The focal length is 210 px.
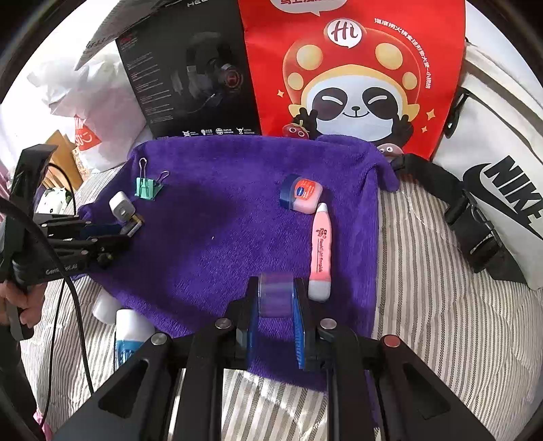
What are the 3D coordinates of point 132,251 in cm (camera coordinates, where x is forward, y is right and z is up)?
(19.2, -16.0, -2.4)

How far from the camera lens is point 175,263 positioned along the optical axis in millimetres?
180

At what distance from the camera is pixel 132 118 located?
0.26m

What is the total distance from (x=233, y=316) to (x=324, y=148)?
0.594 ft

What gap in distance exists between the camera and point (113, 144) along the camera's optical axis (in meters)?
0.27

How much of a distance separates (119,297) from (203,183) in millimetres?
159

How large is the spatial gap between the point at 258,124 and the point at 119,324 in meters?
0.28

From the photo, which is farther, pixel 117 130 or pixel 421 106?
pixel 117 130

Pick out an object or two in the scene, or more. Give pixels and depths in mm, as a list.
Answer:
- small translucent bluish block [275,293]: 107 mm
- striped bed cover [441,305]: 132 mm
- blue label [127,347]: 109 mm
- white cap [319,290]: 142 mm
- small blue-lidded pink balm tub [302,195]: 183 mm

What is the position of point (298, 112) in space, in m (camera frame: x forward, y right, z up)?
(0.206, 0.026, 0.133)

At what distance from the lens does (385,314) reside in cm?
13.9

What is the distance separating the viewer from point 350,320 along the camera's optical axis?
0.12 meters

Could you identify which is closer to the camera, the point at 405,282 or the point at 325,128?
the point at 405,282

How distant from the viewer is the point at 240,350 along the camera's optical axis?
0.213ft

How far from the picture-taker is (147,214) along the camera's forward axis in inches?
8.69

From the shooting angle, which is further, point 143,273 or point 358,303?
point 143,273

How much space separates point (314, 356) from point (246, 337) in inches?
1.01

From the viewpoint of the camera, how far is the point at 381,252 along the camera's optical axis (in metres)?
0.17
